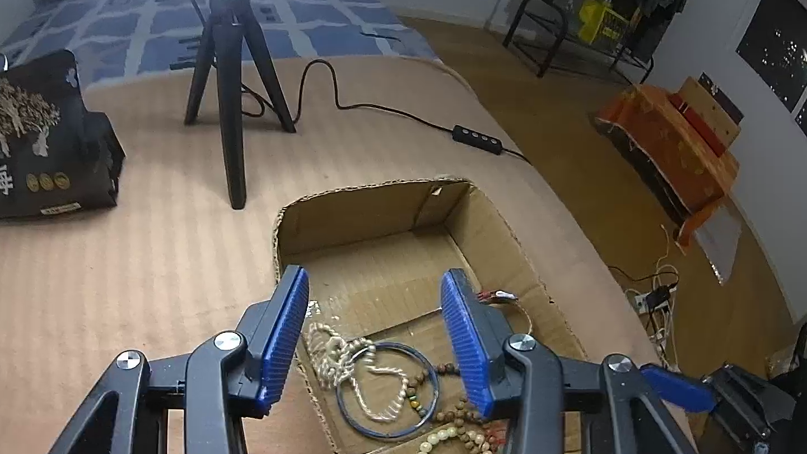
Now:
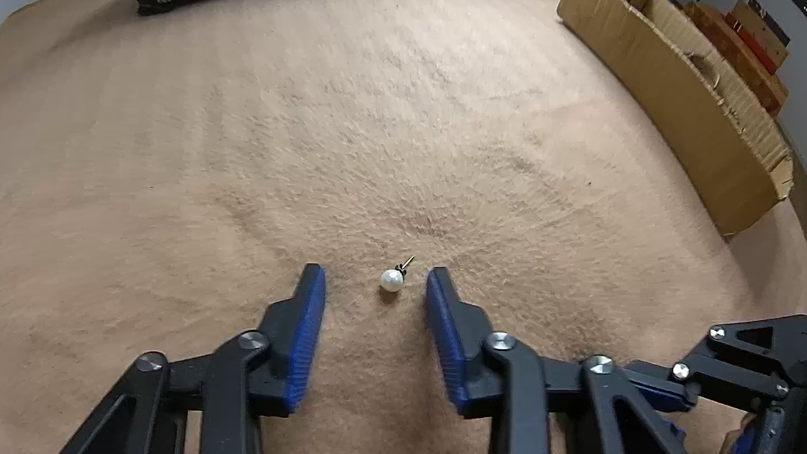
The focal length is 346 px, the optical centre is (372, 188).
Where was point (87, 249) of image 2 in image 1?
out of view
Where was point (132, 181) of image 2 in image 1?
out of view
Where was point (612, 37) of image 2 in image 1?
hidden
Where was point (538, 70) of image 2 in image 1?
hidden
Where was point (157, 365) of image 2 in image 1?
on the gripper
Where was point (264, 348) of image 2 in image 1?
on the gripper
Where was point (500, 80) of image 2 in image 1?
hidden
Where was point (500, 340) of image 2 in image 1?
on the gripper
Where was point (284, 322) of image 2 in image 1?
on the gripper
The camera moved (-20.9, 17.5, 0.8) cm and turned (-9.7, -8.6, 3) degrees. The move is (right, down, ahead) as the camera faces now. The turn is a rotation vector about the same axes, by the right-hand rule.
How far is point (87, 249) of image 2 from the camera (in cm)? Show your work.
In image 1: out of view, so can't triangulate
Depth: about 11.7 cm
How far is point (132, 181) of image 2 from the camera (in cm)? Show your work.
In image 1: out of view, so can't triangulate
Depth: about 13.8 cm
